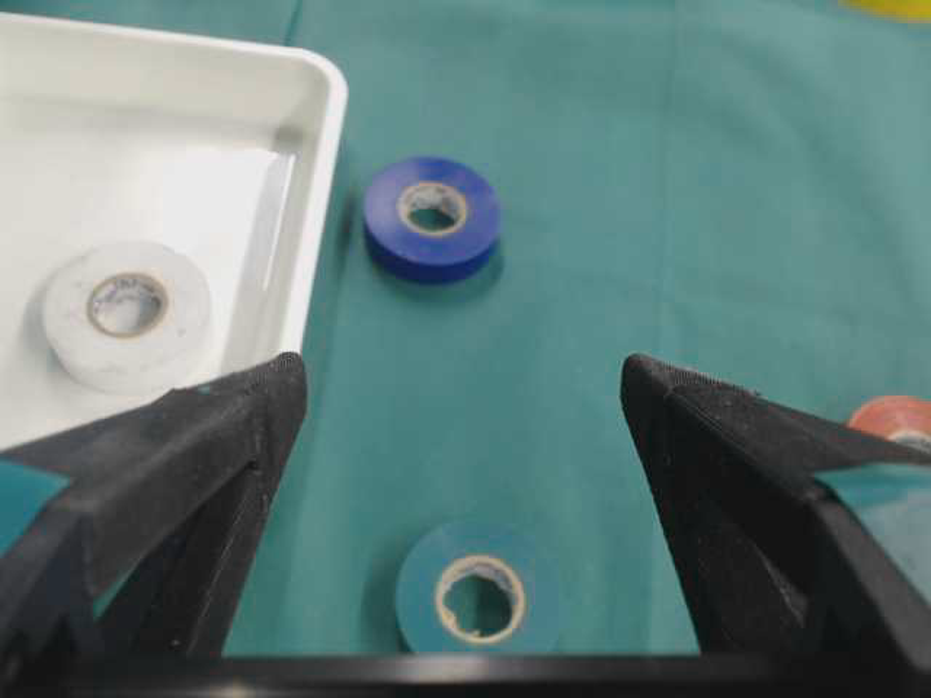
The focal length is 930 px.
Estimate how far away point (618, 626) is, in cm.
40.6
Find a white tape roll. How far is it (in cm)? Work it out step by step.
Position in the image: (127, 309)
Edge pixels: (44, 317), (208, 317)
Apparent size = 208 - 44 = 164 px
Actual size ≈ 7.4 cm
Depth = focal length · actual size / apparent size = 930 · 7.4 / 164 = 42.0 cm
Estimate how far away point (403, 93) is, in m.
0.561
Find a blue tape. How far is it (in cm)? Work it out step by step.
Position in the image: (425, 255)
Edge pixels: (365, 220), (498, 220)
Apparent size = 498 - 365 = 133 px
Actual size ≈ 7.0 cm
Depth = focal length · actual size / apparent size = 930 · 7.0 / 133 = 48.9 cm
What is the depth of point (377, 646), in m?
0.392
